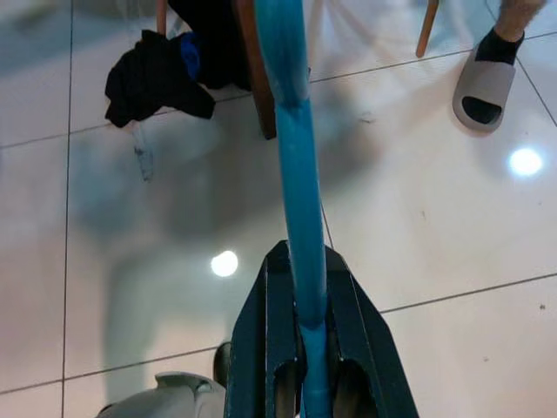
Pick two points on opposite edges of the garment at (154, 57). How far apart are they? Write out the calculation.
Real size ≈ 21.0 cm
Opposite edges: (152, 31), (159, 107)
Apparent size = sqrt((159 - 152)^2 + (107 - 31)^2) = 76 px
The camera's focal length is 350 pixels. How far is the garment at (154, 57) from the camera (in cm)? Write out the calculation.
Distance from the camera = focal length * real size / apparent size = 350 * 21.0 / 76 = 96.7 cm
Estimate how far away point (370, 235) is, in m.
0.767
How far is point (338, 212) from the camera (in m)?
0.797
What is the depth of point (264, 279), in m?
0.082
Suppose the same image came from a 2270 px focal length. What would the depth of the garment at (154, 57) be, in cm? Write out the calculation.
Distance from the camera = focal length * real size / apparent size = 2270 * 21.0 / 76 = 627.2 cm
